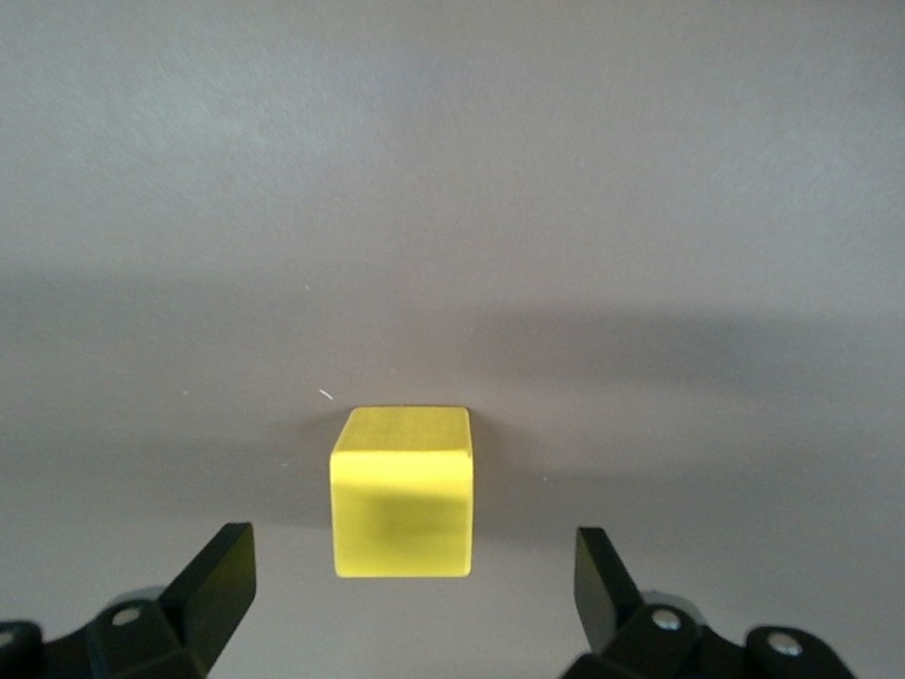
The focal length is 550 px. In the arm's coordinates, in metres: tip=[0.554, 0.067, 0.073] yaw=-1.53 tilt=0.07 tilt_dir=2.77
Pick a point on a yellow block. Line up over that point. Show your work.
Yellow block: at (400, 460)
Going straight down, the gripper lands at: (426, 499)
Gap right in the image ≈ -0.009 m
Gap up in the image ≈ 0.013 m
Image right, in the arm's axes = (cos(yaw), sin(yaw)) = (cos(-1.53), sin(-1.53)) = (0.041, -0.999)
Image up, in the arm's axes = (-sin(yaw), cos(yaw)) = (0.999, 0.041)
Move = gap right × image right + gap up × image up = -0.009 × (0.041, -0.999) + 0.013 × (0.999, 0.041) = (0.013, 0.010) m
Goal = tip + move = (0.554, 0.067) + (0.013, 0.010) = (0.567, 0.077) m
Distance to move = √(0.013² + 0.010²) = 0.016 m
Already lined up (within 0.02 m)? 0.016 < 0.02, so yes
